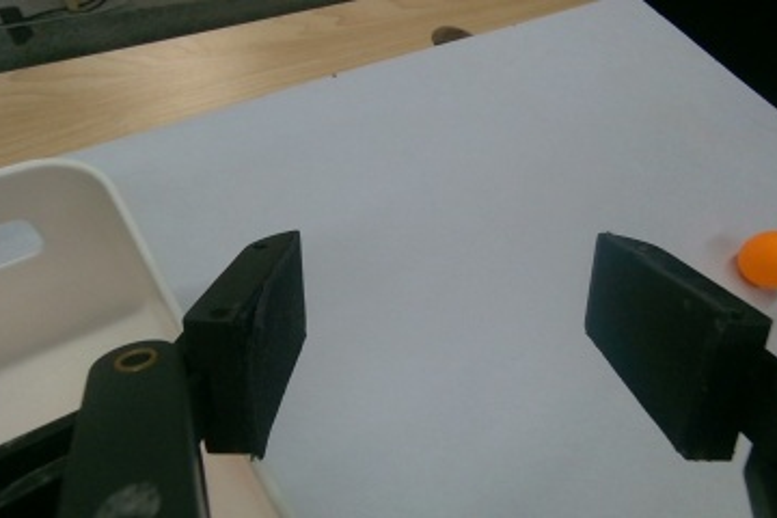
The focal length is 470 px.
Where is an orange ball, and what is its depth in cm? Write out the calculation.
Location: (775, 255)
Edges: (773, 232), (773, 288)
Span in pixels = 288 − 232 = 56 px
Physical span ≈ 3.8 cm
Distance = focal length × physical span / span in pixels = 470 × 3.8 / 56 = 31.9 cm
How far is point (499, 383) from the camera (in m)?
0.257
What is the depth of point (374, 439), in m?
0.229
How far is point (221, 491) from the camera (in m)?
0.200
